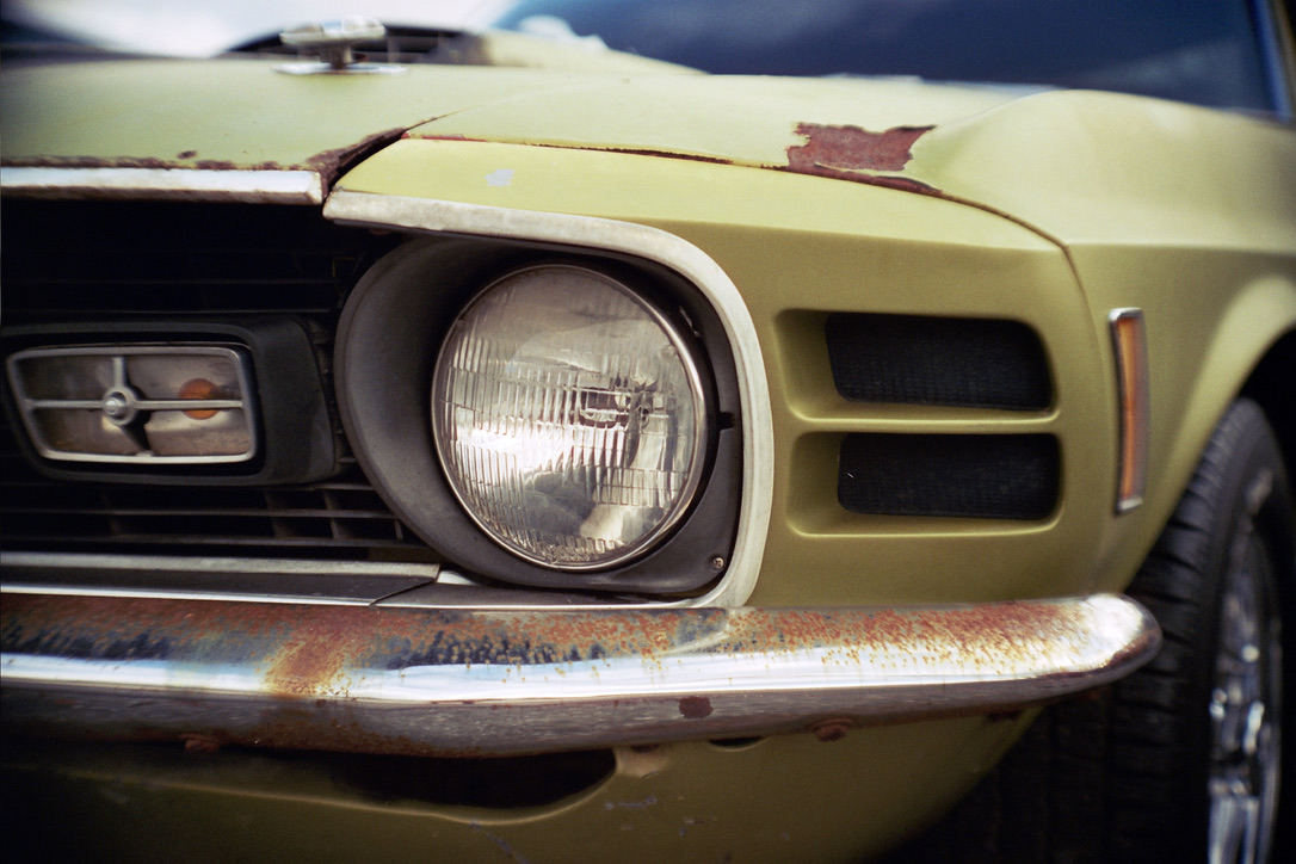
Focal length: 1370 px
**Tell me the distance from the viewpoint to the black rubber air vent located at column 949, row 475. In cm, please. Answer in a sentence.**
The black rubber air vent located at column 949, row 475 sits 78.8 cm from the camera.

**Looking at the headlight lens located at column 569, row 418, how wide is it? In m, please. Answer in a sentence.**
Measured across, the headlight lens located at column 569, row 418 comes to 0.175 m.

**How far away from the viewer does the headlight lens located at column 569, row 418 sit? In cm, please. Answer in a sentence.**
The camera is separated from the headlight lens located at column 569, row 418 by 77.9 cm.

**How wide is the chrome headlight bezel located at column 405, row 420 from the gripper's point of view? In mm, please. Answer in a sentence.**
To fit around the chrome headlight bezel located at column 405, row 420, the fingers should spread 259 mm.

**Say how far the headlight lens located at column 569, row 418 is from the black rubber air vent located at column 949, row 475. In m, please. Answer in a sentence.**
The distance of the headlight lens located at column 569, row 418 from the black rubber air vent located at column 949, row 475 is about 0.221 m.

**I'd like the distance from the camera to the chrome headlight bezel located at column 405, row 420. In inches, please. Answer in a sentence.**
The chrome headlight bezel located at column 405, row 420 sits 32.5 in from the camera.

